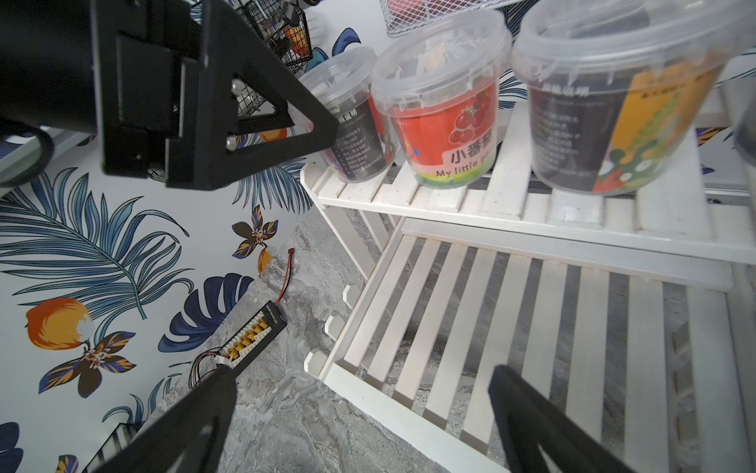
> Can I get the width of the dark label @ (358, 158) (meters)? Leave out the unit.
0.035
